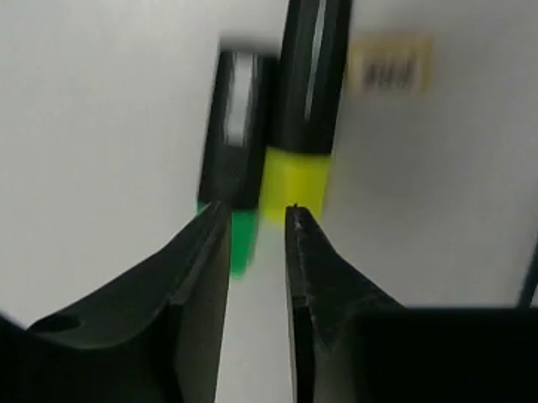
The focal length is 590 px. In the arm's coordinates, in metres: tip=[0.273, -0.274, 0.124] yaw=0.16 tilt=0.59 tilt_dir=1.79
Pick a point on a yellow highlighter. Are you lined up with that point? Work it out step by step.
Yellow highlighter: pixel (320, 5)
Going straight down, the gripper lands at: (276, 121)
Error right in the picture ≈ 0.018 m
Error up in the picture ≈ 0.048 m
Picture right, in the arm's axes = (cos(yaw), sin(yaw)) = (cos(0.16), sin(0.16)) = (0.987, 0.159)
Picture up, in the arm's axes = (-sin(yaw), cos(yaw)) = (-0.159, 0.987)
Move = error right × picture right + error up × picture up = 0.018 × (0.987, 0.159) + 0.048 × (-0.159, 0.987) = (0.010, 0.050) m
Target = tip + move = (0.273, -0.274) + (0.010, 0.050) = (0.283, -0.224) m
Distance to move = √(0.010² + 0.050²) = 0.051 m
Lined up (within 0.02 m)? 0.051 ≥ 0.02, so no
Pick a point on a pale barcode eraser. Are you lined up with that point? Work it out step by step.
Pale barcode eraser: pixel (388, 64)
Going straight down, the gripper lands at: (276, 121)
Error right in the picture ≈ 0.045 m
Error up in the picture ≈ 0.024 m
Picture right, in the arm's axes = (cos(yaw), sin(yaw)) = (cos(0.16), sin(0.16)) = (0.987, 0.159)
Picture up, in the arm's axes = (-sin(yaw), cos(yaw)) = (-0.159, 0.987)
Move = error right × picture right + error up × picture up = 0.045 × (0.987, 0.159) + 0.024 × (-0.159, 0.987) = (0.041, 0.031) m
Target = tip + move = (0.273, -0.274) + (0.041, 0.031) = (0.314, -0.243) m
Distance to move = √(0.041² + 0.031²) = 0.051 m
Lined up (within 0.02 m)? 0.051 ≥ 0.02, so no
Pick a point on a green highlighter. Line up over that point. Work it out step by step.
Green highlighter: pixel (237, 133)
Going straight down, the gripper lands at: (276, 121)
Error right in the picture ≈ -0.017 m
Error up in the picture ≈ -0.005 m
Picture right, in the arm's axes = (cos(yaw), sin(yaw)) = (cos(0.16), sin(0.16)) = (0.987, 0.159)
Picture up, in the arm's axes = (-sin(yaw), cos(yaw)) = (-0.159, 0.987)
Move = error right × picture right + error up × picture up = -0.017 × (0.987, 0.159) + (-0.005) × (-0.159, 0.987) = (-0.016, -0.008) m
Target = tip + move = (0.273, -0.274) + (-0.016, -0.008) = (0.257, -0.282) m
Distance to move = √((-0.016)² + (-0.008)²) = 0.018 m
Lined up before the move (within 0.02 m)? 0.018 < 0.02, so yes
